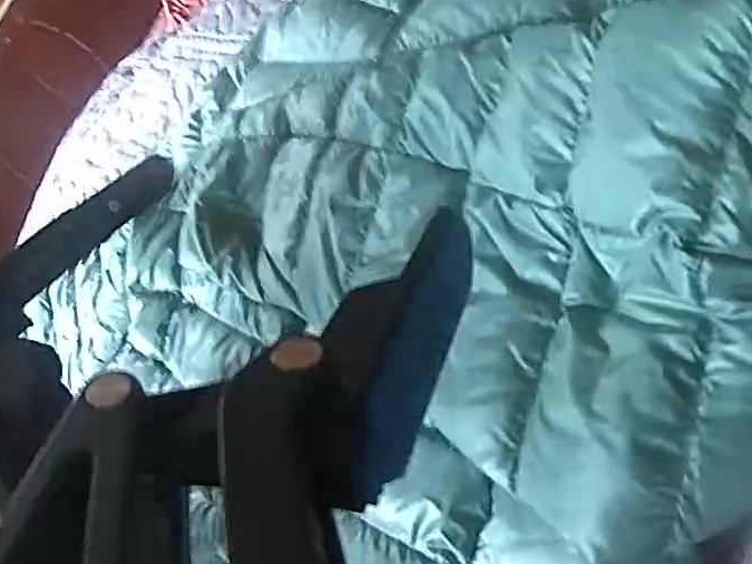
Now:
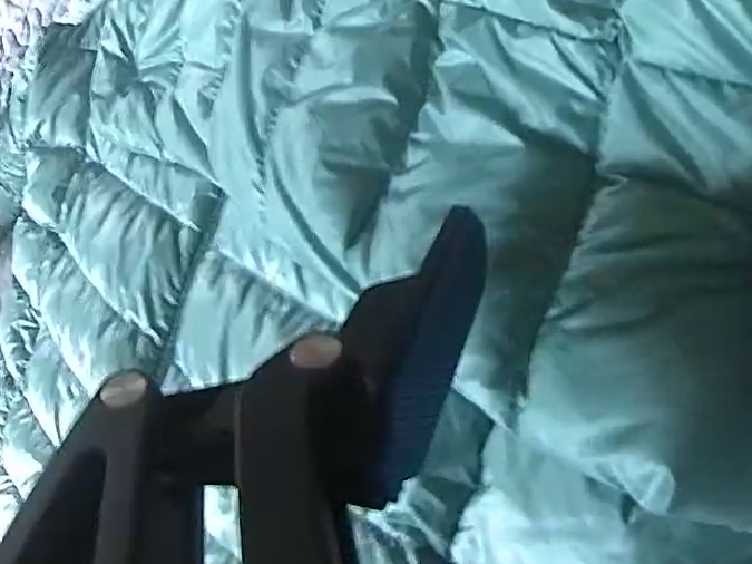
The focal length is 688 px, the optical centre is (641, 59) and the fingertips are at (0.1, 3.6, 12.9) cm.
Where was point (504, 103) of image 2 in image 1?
[505, 260]
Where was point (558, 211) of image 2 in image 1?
[536, 335]
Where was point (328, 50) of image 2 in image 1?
[386, 223]
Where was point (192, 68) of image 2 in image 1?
[279, 229]
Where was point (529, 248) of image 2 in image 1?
[517, 368]
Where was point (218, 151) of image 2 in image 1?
[306, 296]
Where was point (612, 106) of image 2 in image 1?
[574, 255]
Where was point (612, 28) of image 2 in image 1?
[568, 198]
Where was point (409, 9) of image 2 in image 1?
[443, 190]
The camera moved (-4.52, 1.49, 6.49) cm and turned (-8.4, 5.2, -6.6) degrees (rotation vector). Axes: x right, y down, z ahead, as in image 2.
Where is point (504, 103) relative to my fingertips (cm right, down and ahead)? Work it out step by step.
Match in image 1: (505, 260)
Lens distortion: too large to triangulate
Depth by eye ≈ 15.6 cm
Right of the camera = (x - centre x) × depth / focal length = (504 - 641) × 15.6 / 688 = -3.1 cm
Down from the camera = (y - centre y) × depth / focal length = (103 - 59) × 15.6 / 688 = 1.0 cm
From the fingertips = (right, down, depth) - fingertips = (-3.1, 1.0, 15.6) - (0.1, 3.6, 12.9) = (-3.2, -2.6, 2.7) cm
Would closing now pinch that exact spot? no
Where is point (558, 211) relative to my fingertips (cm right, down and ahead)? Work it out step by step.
Match in image 1: (536, 335)
Lens distortion: too large to triangulate
Depth by eye ≈ 13.8 cm
Right of the camera = (x - centre x) × depth / focal length = (558 - 641) × 13.8 / 688 = -1.7 cm
Down from the camera = (y - centre y) × depth / focal length = (211 - 59) × 13.8 / 688 = 3.0 cm
From the fingertips = (right, down, depth) - fingertips = (-1.7, 3.0, 13.8) - (0.1, 3.6, 12.9) = (-1.8, -0.6, 0.9) cm
Would closing now pinch that exact spot? maybe
